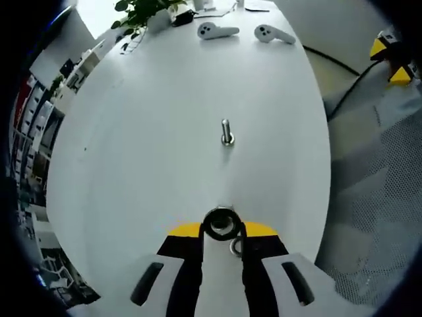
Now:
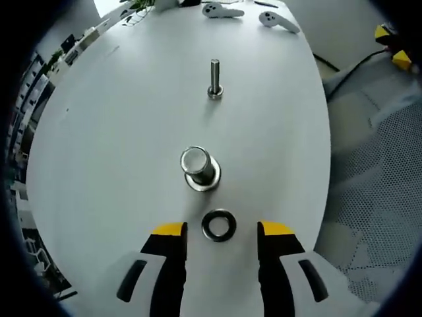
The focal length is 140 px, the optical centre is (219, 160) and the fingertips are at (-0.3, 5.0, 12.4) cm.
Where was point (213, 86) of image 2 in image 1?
[225, 136]
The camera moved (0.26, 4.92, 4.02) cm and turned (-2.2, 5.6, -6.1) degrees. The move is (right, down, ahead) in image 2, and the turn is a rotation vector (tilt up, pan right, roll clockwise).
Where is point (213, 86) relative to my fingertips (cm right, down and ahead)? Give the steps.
Same point in image 1: (225, 136)
Lens distortion: too large to triangulate
Estimated depth ≈ 15.0 cm
Right of the camera ≈ -0.8 cm
Down from the camera ≈ -8.8 cm
From the fingertips = (right, down, depth) - fingertips = (-0.8, -8.8, 15.0) - (-0.3, 5.0, 12.4) = (-0.5, -13.8, 2.6) cm
Between the fingers? no
